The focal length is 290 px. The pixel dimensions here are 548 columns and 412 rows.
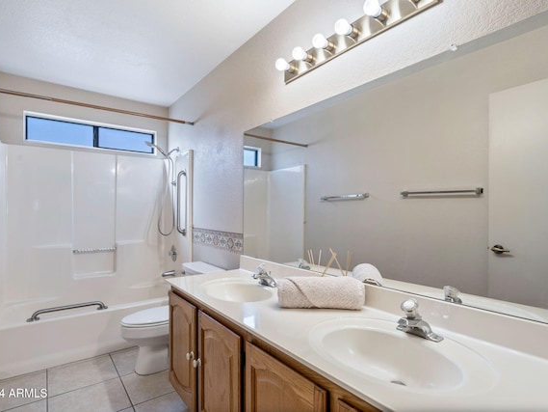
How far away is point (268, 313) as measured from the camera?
47.0 inches

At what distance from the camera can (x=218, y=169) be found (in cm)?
257

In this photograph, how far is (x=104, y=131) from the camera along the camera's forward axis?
3459 mm

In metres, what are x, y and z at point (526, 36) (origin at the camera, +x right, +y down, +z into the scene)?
(0.79, -0.53, 0.86)

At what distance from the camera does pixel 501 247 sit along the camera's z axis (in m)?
0.92

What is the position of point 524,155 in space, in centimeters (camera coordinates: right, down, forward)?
(80, -16, 88)

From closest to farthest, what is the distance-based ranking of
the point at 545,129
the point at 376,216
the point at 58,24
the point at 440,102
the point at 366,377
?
the point at 366,377, the point at 545,129, the point at 440,102, the point at 376,216, the point at 58,24

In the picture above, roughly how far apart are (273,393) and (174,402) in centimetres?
131

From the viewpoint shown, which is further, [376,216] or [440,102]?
[376,216]

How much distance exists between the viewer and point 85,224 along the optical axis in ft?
10.1

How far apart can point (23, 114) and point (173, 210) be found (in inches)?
67.0

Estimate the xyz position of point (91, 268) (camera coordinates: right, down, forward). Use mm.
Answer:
(-1910, 661, 3100)

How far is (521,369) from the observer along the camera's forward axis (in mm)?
731

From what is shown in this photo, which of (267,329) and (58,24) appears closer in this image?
(267,329)

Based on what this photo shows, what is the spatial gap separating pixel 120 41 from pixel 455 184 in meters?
2.51

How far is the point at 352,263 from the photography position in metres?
1.39

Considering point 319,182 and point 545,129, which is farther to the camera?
point 319,182

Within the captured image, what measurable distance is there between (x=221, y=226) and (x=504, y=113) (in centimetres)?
206

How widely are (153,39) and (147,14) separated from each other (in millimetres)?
276

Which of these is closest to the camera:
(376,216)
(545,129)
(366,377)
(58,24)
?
(366,377)

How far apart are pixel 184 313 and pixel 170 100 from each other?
2758mm

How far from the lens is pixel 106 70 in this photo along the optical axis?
2.74 metres

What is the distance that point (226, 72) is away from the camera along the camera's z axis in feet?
8.12
